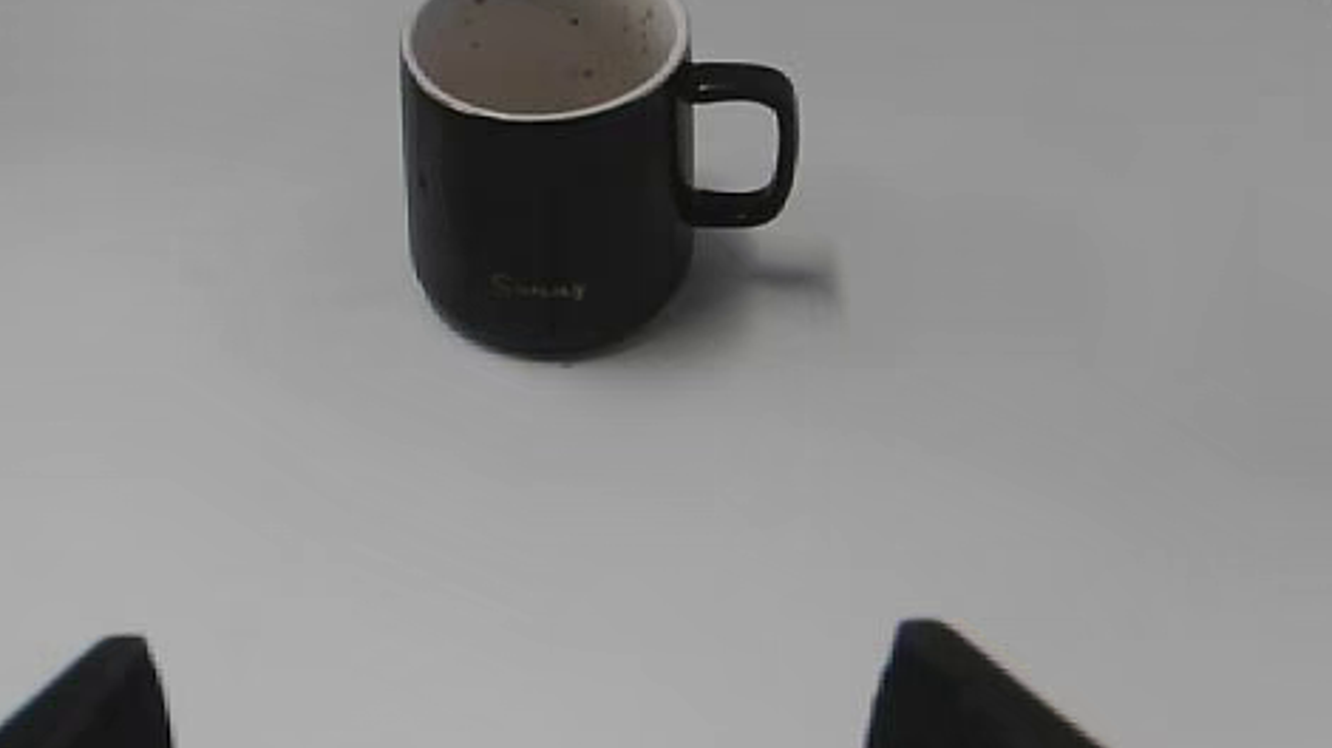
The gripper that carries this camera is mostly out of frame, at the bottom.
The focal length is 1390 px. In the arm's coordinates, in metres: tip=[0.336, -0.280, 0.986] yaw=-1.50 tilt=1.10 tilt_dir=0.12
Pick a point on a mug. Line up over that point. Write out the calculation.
Mug: at (554, 86)
Going straight down, the gripper lands: below the picture
Error right in the picture ~ 0.002 m
Error up in the picture ~ 0.306 m
Picture right, in the arm's axes = (cos(yaw), sin(yaw)) = (cos(-1.50), sin(-1.50)) = (0.071, -0.997)
Picture up, in the arm's axes = (-sin(yaw), cos(yaw)) = (0.997, 0.071)
Move = error right * picture right + error up * picture up = 0.002 * (0.071, -0.997) + 0.306 * (0.997, 0.071) = (0.305, 0.020) m
Goal = tip + move = (0.336, -0.280) + (0.305, 0.020) = (0.641, -0.260) m
Length of the move = sqrt(0.305**2 + 0.020**2) = 0.306 m
Lined up to begin with (within 0.02 m)? 0.306 >= 0.02, so no
